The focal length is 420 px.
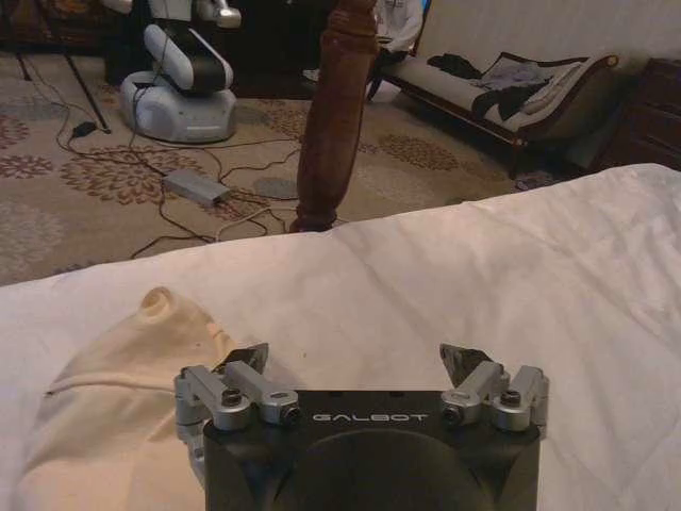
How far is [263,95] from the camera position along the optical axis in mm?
3146

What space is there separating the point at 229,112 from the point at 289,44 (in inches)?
52.31

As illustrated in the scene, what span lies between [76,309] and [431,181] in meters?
2.358

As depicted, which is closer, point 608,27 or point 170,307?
point 170,307

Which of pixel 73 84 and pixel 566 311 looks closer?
pixel 566 311

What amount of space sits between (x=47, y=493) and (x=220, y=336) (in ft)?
0.408

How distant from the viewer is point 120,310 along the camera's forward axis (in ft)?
1.200

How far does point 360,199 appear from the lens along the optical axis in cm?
209.8

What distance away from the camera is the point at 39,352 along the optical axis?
314 mm

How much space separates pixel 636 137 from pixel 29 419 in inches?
122.05

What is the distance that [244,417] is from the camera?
12.3 cm

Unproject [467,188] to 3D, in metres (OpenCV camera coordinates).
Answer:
(0.810, -0.424, 2.553)

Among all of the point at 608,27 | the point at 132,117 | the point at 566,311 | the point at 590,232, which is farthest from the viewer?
the point at 608,27

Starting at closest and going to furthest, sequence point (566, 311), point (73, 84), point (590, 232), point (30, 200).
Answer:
point (566, 311), point (590, 232), point (30, 200), point (73, 84)

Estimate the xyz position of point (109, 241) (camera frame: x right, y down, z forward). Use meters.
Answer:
(-0.775, -0.058, 1.418)

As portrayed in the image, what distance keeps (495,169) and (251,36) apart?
1.974 metres

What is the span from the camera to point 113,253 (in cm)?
137.0

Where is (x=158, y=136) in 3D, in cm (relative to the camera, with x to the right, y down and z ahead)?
(-91.0, -62.2, 212.4)

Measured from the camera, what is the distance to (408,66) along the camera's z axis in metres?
3.448

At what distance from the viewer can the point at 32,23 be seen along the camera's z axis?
2682mm

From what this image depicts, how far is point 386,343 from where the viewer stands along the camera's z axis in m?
0.410

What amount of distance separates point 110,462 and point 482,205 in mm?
673
